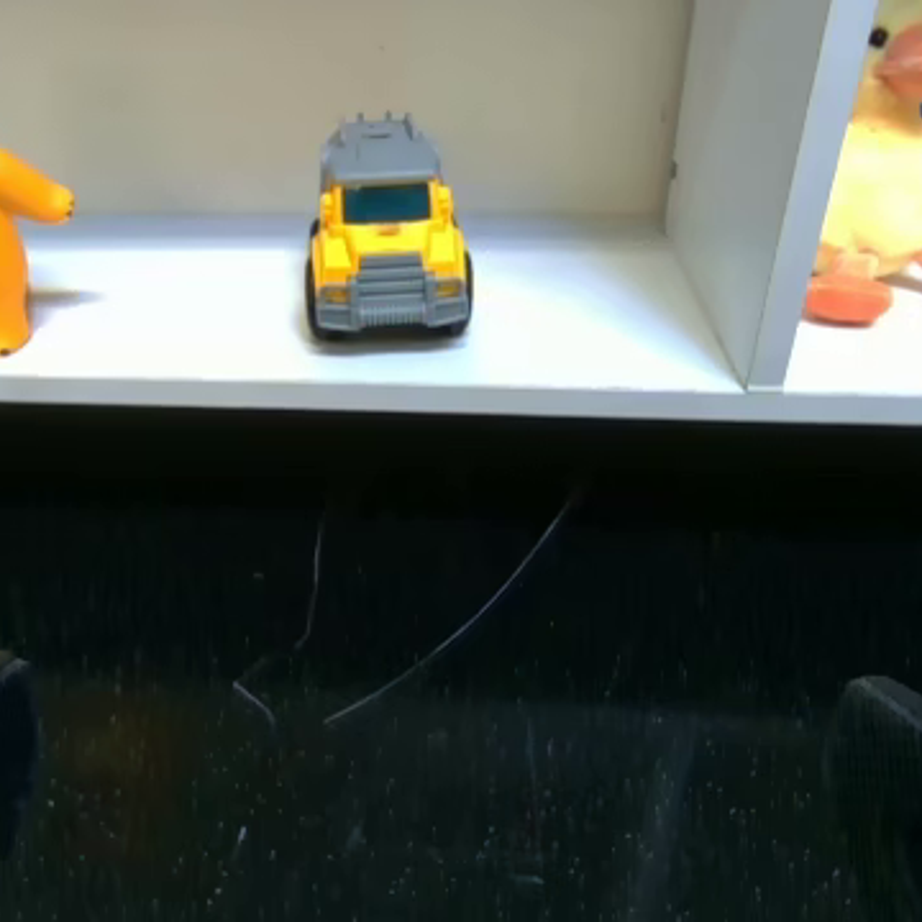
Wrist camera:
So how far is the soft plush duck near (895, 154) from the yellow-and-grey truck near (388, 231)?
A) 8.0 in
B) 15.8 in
A) 8.0 in
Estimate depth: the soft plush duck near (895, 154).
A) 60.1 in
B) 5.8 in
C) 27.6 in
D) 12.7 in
D) 12.7 in
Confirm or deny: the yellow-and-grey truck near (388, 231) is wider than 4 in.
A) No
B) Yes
A) No
